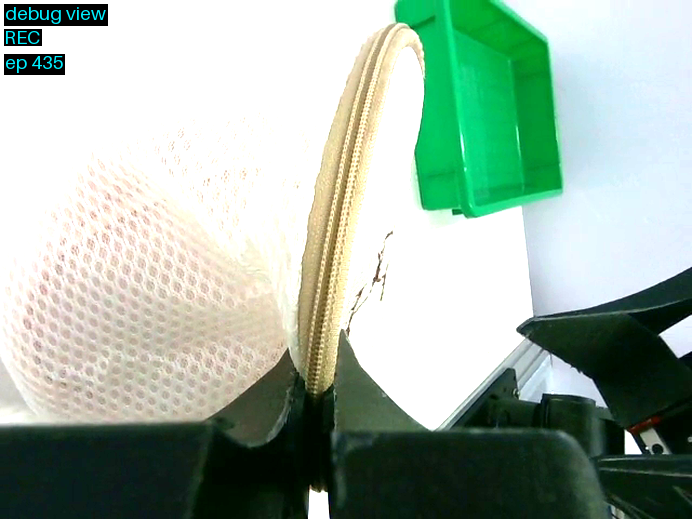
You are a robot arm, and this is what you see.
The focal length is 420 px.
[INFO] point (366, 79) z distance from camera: 4.0 inches.
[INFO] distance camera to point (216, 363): 5.6 inches.
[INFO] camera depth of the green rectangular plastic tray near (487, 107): 23.8 inches.
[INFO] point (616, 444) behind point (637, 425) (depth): 7.5 inches.
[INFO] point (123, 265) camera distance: 5.5 inches.
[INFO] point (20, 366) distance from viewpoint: 5.7 inches.
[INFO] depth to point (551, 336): 10.0 inches.
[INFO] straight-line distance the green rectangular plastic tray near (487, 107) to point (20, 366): 24.0 inches.
